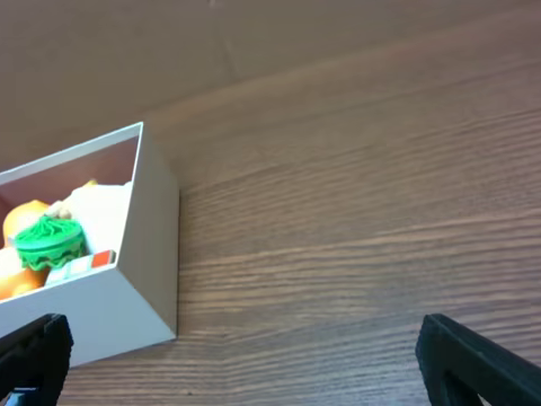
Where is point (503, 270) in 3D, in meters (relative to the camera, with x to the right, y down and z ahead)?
(0.155, 0.045, 0.258)

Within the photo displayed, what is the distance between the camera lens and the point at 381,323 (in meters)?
0.250

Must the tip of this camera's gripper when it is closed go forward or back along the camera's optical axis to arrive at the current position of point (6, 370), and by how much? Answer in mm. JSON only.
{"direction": "back", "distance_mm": 27}

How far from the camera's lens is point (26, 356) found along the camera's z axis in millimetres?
73

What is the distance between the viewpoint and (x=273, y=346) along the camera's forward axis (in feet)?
0.836

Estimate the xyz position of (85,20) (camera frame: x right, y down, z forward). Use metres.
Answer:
(-0.284, -0.279, 0.531)

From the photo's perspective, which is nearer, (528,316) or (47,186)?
(528,316)

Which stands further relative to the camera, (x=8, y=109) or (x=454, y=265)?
(x=8, y=109)

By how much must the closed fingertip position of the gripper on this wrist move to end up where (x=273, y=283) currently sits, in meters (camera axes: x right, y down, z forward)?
(0.010, 0.030, 0.199)

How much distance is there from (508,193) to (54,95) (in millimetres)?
671

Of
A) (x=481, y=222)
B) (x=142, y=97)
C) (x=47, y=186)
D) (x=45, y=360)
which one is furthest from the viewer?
(x=142, y=97)

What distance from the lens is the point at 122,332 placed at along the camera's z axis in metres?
0.259

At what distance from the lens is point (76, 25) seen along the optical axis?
536 mm

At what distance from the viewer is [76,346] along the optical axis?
26.0 cm

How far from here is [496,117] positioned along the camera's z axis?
37.5 centimetres

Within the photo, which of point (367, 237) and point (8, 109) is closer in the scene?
point (367, 237)

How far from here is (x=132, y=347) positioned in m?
0.275

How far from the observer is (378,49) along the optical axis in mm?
559

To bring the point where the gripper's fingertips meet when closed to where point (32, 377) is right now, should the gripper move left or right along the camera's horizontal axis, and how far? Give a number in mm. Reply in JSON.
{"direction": "left", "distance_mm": 44}

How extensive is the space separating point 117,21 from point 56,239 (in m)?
0.407

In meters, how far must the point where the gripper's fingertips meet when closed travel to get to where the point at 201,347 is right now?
0.191

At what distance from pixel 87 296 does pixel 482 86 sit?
0.441 meters

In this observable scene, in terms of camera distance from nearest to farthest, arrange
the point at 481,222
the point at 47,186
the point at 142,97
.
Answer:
the point at 481,222 < the point at 47,186 < the point at 142,97

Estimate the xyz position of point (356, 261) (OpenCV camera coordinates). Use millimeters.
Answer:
(66, 45, 291)

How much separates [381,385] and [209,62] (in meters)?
0.519

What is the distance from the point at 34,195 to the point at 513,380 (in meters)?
0.442

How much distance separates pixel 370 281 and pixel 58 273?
239 mm
